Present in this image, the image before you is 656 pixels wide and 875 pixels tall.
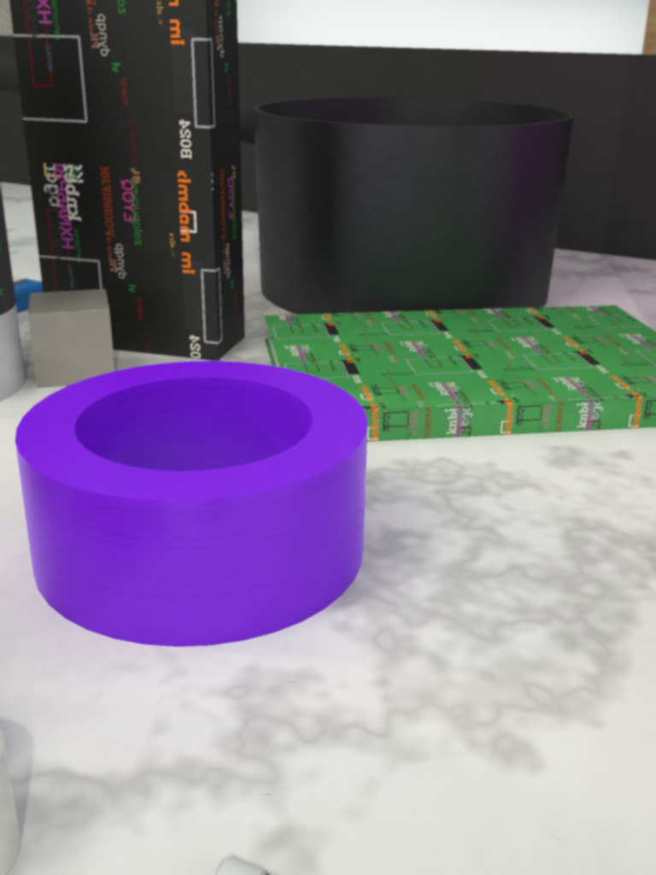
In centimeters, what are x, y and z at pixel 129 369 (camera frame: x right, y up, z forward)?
(-7.3, 2.5, 34.0)

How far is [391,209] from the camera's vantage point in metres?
0.51

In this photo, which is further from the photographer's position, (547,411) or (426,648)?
(547,411)

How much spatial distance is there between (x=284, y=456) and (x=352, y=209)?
0.923 ft

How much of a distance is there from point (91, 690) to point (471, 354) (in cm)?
27.6

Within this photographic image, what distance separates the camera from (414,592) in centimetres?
29.5

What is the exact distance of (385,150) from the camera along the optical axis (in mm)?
501

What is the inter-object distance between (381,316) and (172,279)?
0.12m

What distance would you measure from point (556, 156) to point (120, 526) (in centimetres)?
39.3

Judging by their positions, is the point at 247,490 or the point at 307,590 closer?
the point at 247,490

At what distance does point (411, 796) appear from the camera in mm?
218

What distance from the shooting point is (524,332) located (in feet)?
1.63

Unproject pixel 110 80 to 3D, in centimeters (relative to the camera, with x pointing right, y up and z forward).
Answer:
(-10.5, 17.2, 44.6)

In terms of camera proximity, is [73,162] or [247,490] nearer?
[247,490]

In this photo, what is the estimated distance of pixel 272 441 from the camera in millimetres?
335

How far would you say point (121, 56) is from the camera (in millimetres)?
440

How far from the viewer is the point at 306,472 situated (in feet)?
0.87
